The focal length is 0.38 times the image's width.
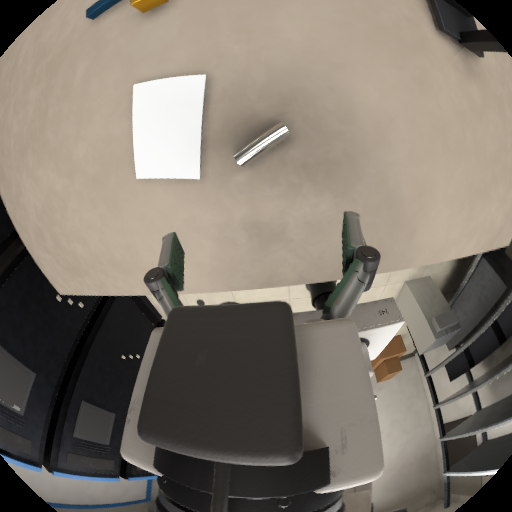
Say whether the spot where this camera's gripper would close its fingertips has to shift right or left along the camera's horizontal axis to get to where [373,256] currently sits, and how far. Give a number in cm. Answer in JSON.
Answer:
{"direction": "right", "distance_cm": 6.3}

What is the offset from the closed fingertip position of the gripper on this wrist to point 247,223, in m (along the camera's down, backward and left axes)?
(-0.043, -0.212, 0.018)

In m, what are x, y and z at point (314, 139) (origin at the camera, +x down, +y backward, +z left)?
(-0.187, -0.265, -0.094)

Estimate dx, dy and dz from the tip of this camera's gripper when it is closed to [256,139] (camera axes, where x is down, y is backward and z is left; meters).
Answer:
(-0.152, -0.096, 0.001)

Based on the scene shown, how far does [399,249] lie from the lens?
394mm

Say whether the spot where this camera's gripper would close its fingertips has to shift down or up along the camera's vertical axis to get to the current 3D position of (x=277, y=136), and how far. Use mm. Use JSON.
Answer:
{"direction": "up", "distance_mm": 153}

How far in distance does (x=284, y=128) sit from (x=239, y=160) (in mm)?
83

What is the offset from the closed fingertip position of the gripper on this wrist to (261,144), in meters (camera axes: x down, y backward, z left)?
(-0.143, -0.095, -0.006)

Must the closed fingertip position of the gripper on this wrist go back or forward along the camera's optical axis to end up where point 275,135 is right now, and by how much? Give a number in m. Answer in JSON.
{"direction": "forward", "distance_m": 0.086}

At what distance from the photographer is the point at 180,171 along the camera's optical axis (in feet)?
0.966

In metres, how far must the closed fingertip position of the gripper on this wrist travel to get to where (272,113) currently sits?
0.218

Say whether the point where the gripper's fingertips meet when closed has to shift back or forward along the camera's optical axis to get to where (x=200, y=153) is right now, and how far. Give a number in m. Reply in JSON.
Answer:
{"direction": "forward", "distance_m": 0.120}

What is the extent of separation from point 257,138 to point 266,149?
0.071 ft

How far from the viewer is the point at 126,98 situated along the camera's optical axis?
20.6 cm

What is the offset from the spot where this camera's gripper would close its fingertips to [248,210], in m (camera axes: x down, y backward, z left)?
(-0.064, -0.195, 0.016)

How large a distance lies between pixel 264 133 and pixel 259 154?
0.034 m

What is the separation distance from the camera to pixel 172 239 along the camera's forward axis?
0.147m

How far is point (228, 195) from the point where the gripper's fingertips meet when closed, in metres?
0.204

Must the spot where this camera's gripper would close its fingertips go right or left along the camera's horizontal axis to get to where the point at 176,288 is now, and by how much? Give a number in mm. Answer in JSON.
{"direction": "left", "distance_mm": 60}

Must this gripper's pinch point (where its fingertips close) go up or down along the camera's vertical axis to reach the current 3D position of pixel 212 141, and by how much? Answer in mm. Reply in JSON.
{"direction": "up", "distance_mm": 165}
